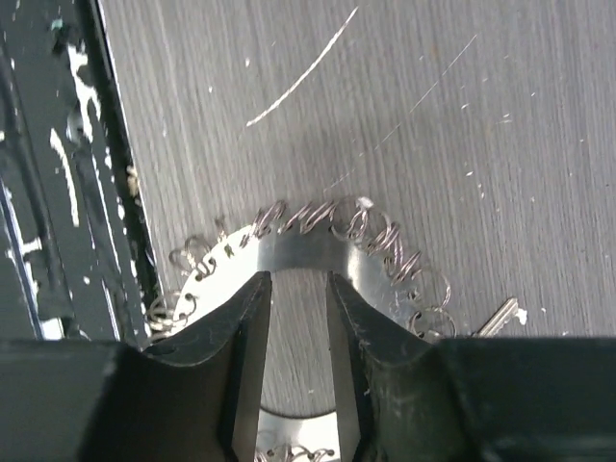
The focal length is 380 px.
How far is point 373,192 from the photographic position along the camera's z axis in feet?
0.647

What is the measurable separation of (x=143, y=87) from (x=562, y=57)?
21.3 centimetres

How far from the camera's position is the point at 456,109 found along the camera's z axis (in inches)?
7.58

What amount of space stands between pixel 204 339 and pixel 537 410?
6.6cm

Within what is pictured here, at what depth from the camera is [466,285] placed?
0.203 m

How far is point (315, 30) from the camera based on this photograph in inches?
7.41

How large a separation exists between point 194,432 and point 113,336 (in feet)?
0.574

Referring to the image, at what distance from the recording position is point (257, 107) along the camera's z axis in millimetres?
192

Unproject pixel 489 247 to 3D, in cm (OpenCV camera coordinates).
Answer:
(10.0, 0.7, 20.1)

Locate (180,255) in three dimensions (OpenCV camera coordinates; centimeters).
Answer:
(-6.5, 1.1, 20.1)

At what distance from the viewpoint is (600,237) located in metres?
0.200

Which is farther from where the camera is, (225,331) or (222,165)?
(222,165)

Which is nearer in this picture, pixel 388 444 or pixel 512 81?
pixel 388 444

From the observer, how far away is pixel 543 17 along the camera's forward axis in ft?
0.616

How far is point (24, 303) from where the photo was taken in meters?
0.201

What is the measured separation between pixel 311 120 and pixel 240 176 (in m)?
0.046
